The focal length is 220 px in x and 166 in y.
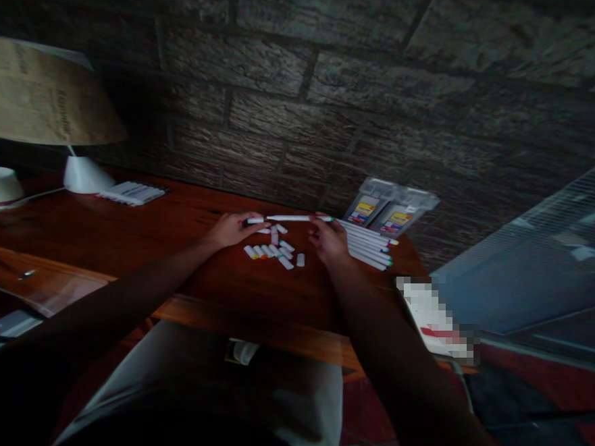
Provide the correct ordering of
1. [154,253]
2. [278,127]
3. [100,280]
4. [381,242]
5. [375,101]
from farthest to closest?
1. [381,242]
2. [278,127]
3. [375,101]
4. [154,253]
5. [100,280]

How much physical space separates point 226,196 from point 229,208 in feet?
0.29

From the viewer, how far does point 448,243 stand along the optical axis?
0.67m

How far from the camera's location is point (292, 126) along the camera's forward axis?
481mm

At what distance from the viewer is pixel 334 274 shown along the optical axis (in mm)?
374

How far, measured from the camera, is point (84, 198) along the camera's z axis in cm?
42.9

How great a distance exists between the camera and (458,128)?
45.3 centimetres

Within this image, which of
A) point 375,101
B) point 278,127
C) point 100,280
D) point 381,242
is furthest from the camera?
point 381,242

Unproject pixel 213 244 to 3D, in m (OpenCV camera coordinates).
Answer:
(-0.146, 0.051, 0.362)

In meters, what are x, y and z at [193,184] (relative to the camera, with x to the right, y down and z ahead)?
(-0.321, -0.158, 0.629)

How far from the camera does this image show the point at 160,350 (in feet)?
1.22

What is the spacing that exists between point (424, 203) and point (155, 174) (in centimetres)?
73.5

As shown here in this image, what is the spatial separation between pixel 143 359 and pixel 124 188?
47.5 centimetres

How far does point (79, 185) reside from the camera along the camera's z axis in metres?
0.43

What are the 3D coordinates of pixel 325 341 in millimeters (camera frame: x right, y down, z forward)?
(48, 283, 400)

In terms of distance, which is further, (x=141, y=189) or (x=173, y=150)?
(x=173, y=150)

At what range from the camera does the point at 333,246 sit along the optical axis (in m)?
0.39

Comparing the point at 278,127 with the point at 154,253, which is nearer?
the point at 154,253

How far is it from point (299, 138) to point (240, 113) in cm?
15.3

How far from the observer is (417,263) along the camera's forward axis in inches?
20.93

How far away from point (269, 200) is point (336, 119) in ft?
1.05

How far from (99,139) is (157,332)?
49.3 centimetres

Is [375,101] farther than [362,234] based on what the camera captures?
No
